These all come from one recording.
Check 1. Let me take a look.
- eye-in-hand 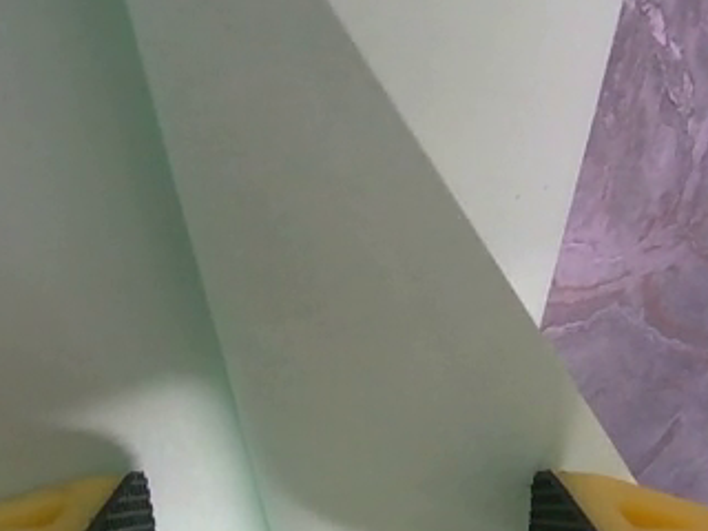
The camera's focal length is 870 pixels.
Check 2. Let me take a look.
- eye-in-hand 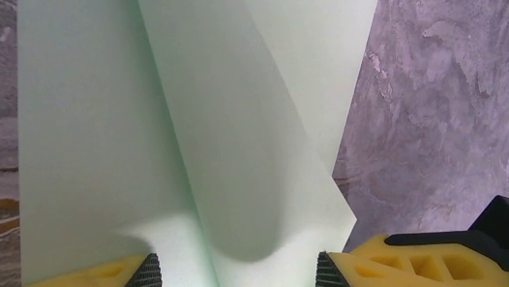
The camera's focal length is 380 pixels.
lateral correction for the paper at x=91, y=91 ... Left 27 mm
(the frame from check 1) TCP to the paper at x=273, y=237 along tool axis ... 6 mm
